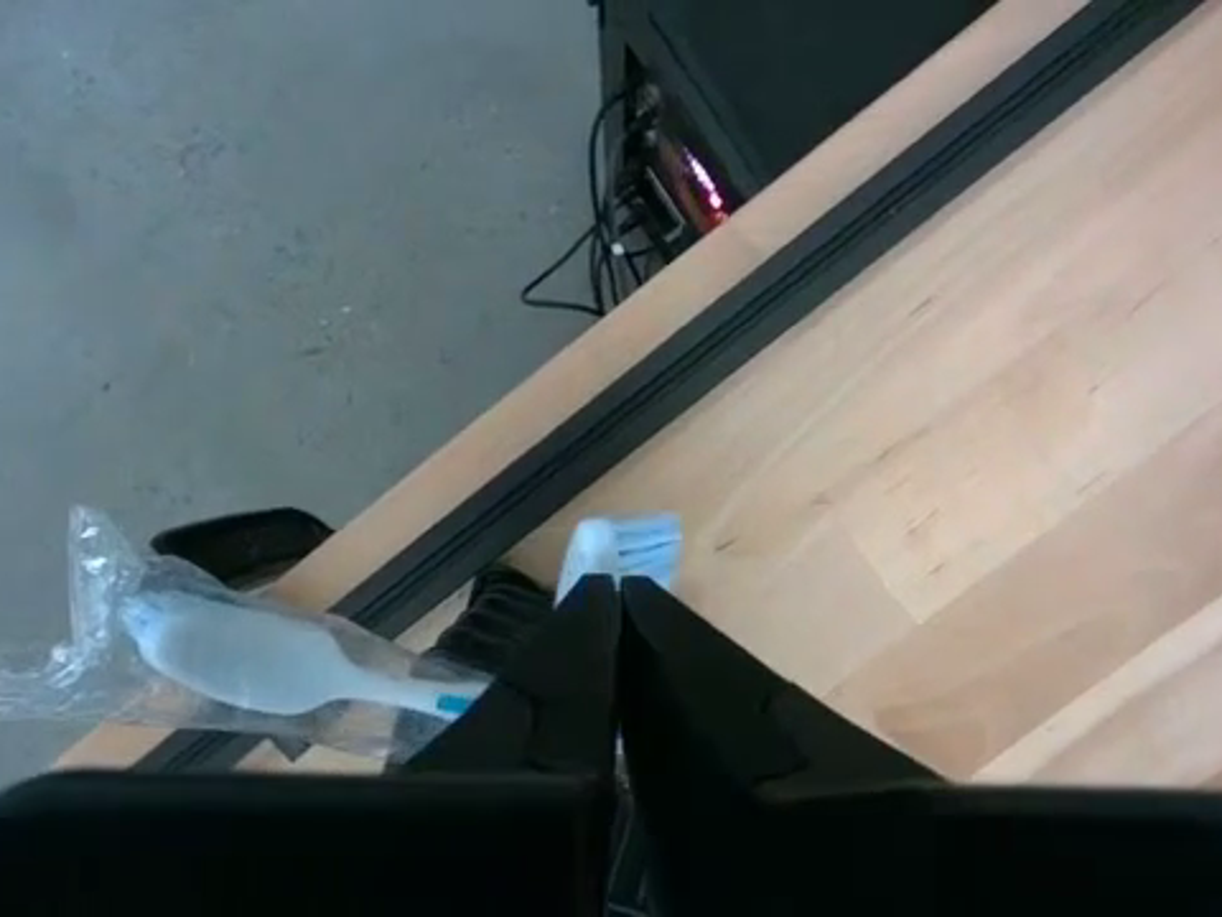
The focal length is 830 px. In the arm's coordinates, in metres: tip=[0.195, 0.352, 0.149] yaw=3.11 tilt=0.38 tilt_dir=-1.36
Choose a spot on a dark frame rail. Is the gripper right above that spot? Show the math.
Dark frame rail: pixel (734, 357)
Going straight down, the gripper lands at: (617, 537)
Gap right in the picture ≈ 0.036 m
Gap up in the picture ≈ 0.055 m
Picture right, in the arm's axes = (cos(yaw), sin(yaw)) = (cos(3.11), sin(3.11)) = (-1.000, 0.032)
Picture up, in the arm's axes = (-sin(yaw), cos(yaw)) = (-0.032, -1.000)
Move = gap right * picture right + gap up * picture up = 0.036 * (-1.000, 0.032) + 0.055 * (-0.032, -1.000) = (-0.038, -0.054) m
Target = tip + move = (0.195, 0.352) + (-0.038, -0.054) = (0.157, 0.298) m
Length of the move = sqrt((-0.038)^2 + (-0.054)^2) = 0.066 m
Lined up (within 0.02 m)? 0.066 >= 0.02, so no
